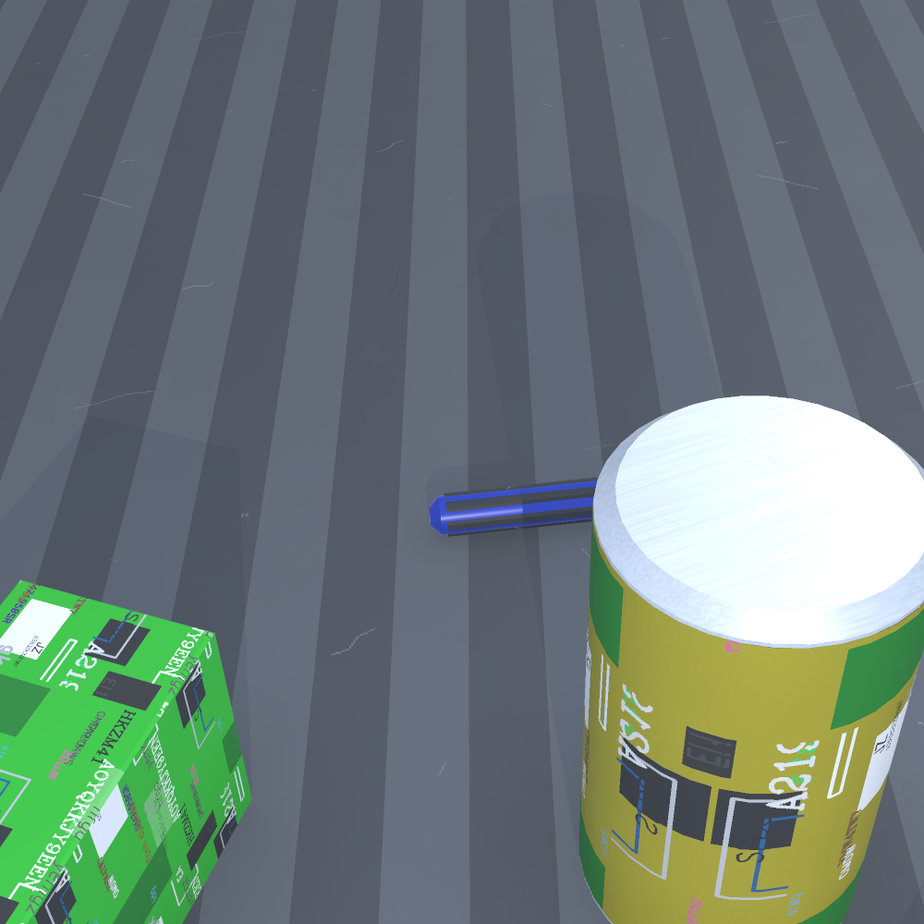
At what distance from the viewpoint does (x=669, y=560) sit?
0.253 m

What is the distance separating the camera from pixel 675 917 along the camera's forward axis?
308 millimetres

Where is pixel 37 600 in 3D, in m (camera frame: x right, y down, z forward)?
(-0.098, 0.032, 0.328)

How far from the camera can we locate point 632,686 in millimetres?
271

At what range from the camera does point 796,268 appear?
1.739ft

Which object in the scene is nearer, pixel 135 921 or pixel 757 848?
pixel 757 848

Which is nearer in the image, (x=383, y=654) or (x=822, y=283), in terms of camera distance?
(x=383, y=654)

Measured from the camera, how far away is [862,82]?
0.635 meters

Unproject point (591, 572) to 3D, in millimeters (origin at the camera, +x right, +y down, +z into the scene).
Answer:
(25, 21, 276)

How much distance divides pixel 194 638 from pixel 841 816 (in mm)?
143

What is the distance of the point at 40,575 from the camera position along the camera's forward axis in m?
0.425

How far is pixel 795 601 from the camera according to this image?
24.5 cm

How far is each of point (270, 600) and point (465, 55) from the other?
0.347 meters

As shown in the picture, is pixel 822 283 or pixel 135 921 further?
pixel 822 283

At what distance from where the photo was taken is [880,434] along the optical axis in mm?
276

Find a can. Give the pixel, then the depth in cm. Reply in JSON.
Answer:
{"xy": [746, 661], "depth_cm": 24.7}

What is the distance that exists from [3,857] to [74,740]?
29 millimetres

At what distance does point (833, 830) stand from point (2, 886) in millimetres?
164
